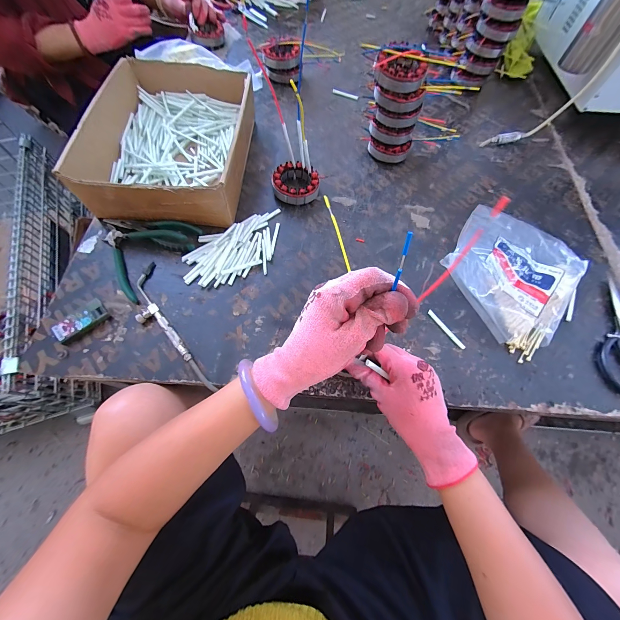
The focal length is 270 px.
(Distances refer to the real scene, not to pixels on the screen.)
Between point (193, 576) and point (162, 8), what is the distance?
1.208 meters

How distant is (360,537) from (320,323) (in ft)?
1.448

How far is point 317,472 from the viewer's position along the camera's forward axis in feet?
2.701

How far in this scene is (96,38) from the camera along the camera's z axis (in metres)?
0.631

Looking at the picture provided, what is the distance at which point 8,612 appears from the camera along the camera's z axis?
0.550 feet

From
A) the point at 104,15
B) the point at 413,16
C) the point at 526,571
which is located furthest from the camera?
the point at 413,16

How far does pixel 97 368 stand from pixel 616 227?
91.7 centimetres

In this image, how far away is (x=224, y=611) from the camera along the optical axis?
0.311m

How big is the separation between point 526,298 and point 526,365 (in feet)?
0.337

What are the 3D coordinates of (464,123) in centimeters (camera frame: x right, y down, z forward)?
(36.3, -44.0, 64.5)

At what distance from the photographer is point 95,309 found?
38.9 centimetres

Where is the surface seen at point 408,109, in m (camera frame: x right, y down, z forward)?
(0.178, -0.364, 0.497)

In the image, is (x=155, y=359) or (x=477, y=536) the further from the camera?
(x=155, y=359)

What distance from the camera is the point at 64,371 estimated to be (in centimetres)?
37.0

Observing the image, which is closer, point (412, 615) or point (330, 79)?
point (412, 615)

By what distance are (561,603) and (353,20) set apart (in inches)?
49.18

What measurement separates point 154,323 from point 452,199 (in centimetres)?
57.7

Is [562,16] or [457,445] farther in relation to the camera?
[562,16]

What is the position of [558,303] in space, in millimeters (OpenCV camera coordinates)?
(393, -10, 434)

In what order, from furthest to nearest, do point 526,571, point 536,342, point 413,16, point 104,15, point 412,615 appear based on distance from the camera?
1. point 413,16
2. point 104,15
3. point 536,342
4. point 412,615
5. point 526,571

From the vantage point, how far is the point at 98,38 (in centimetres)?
63.2

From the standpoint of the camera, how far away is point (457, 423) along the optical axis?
2.414ft

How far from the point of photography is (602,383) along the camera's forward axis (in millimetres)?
397
